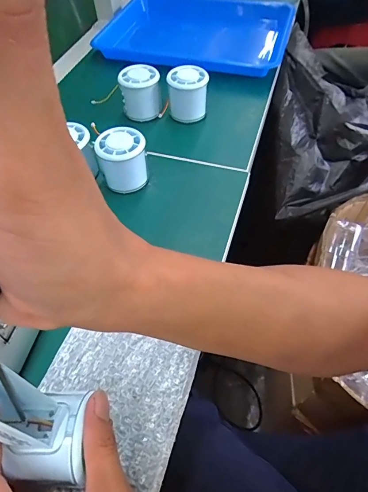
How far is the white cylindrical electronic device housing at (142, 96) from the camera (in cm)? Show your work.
Edges: (139, 64), (139, 122)
Real size ≈ 8.4 cm
Size in the image = 122 - 64 = 58 px
Focal length ≈ 350 px
Distance from the camera = focal length * real size / size in the image = 350 * 8.4 / 58 = 50.7 cm
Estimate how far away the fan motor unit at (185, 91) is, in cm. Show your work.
Edges: (187, 65), (187, 124)
Real size ≈ 8.4 cm
Size in the image = 124 - 65 = 59 px
Distance from the camera = focal length * real size / size in the image = 350 * 8.4 / 59 = 49.8 cm
